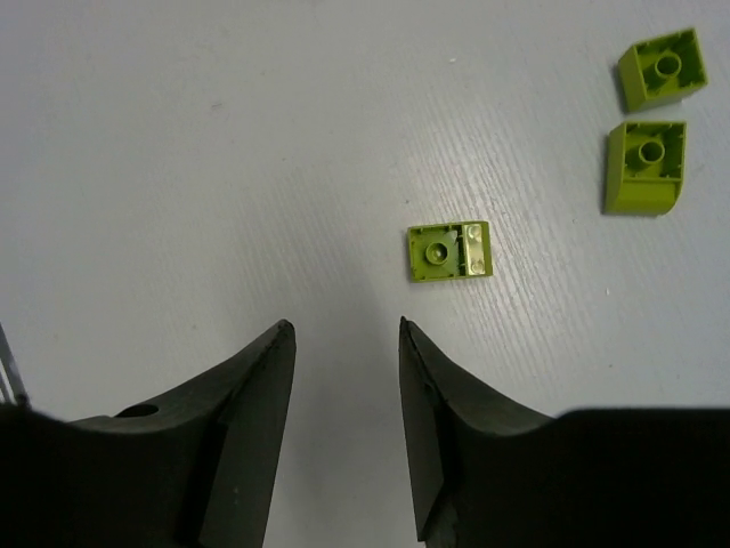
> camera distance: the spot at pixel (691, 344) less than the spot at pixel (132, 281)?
yes
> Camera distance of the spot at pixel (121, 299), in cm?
It's about 30 cm away.
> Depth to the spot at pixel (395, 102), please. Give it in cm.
The spot at pixel (395, 102) sits about 28 cm away.
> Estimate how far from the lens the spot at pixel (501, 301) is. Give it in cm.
Close to 27 cm.
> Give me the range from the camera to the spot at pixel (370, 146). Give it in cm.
Maybe 28 cm.
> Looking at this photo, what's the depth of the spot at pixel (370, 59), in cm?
Somewhere near 28 cm.
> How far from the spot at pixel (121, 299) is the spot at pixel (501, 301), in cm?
25 cm or so.
